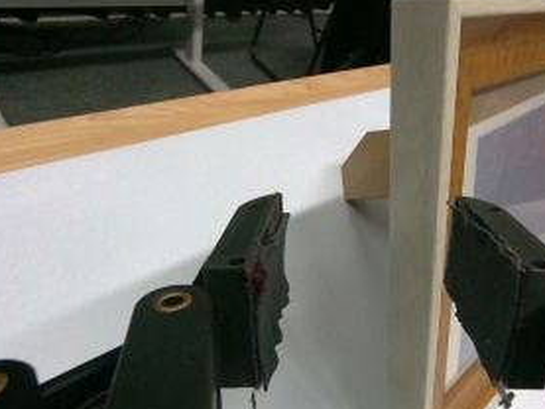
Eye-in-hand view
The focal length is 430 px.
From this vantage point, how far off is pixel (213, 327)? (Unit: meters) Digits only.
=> 0.066
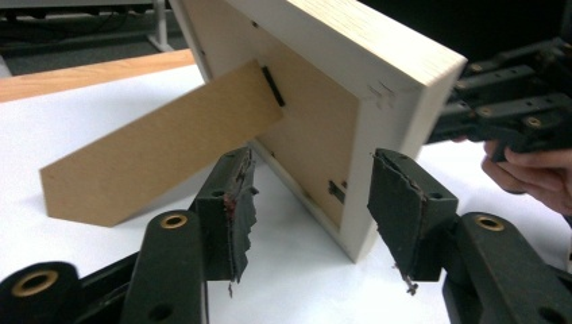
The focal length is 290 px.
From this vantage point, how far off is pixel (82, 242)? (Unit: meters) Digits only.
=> 0.215
